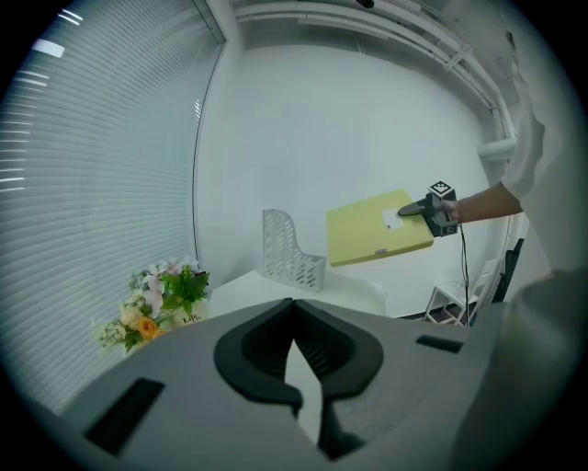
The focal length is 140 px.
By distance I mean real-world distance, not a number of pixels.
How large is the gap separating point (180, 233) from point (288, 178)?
0.743 metres

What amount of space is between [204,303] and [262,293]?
21.9 centimetres

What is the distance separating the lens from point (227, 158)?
898mm

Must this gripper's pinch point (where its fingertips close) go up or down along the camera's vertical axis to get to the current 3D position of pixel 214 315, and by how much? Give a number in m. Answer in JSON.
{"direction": "down", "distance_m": 0.208}

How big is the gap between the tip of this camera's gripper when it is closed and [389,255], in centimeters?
39.7

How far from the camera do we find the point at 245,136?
34.10 inches

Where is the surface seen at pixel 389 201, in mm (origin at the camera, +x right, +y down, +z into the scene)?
(349, -117, 444)

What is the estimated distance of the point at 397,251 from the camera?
363 mm

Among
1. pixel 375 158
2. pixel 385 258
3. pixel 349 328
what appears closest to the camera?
pixel 349 328

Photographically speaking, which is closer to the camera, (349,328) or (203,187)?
(349,328)

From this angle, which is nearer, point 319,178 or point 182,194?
point 182,194

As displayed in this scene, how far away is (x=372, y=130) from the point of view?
81.2 centimetres

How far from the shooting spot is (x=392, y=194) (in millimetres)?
449

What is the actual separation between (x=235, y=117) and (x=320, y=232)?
3.612ft

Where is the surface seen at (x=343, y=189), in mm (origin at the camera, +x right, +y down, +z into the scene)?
(339, -301, 900)

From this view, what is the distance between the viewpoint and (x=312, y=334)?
0.254ft

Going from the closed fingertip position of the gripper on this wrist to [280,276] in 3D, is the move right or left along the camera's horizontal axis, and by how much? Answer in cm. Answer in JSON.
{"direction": "left", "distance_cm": 6.7}

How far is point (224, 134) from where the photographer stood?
868mm

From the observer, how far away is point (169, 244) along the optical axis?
0.560m

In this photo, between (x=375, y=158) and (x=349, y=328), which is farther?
(x=375, y=158)

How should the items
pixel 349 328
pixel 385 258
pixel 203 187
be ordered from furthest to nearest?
pixel 385 258
pixel 203 187
pixel 349 328

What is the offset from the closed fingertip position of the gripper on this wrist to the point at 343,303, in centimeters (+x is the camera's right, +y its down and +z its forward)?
(17.5, 20.8, 35.5)

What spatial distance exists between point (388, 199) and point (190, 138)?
1031 millimetres

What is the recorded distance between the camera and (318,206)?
92.9 centimetres

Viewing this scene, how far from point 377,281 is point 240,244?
1129 millimetres

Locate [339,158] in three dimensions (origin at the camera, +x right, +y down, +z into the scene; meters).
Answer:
(0.315, -0.513, 0.866)

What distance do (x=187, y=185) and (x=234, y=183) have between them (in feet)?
1.113
